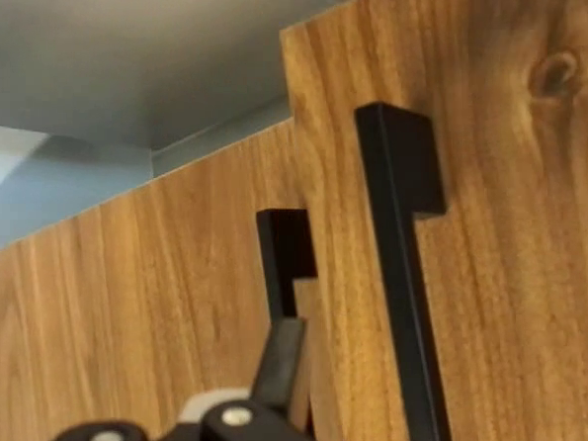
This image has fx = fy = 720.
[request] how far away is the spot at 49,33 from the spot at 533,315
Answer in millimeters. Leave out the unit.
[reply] 462
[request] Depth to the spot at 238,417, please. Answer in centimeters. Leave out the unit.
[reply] 11.4
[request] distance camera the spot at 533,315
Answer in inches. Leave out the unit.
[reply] 10.8
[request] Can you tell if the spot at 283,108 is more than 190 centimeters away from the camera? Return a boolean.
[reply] False
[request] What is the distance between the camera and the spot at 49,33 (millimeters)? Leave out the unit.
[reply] 593
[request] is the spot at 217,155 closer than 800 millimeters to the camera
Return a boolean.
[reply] True
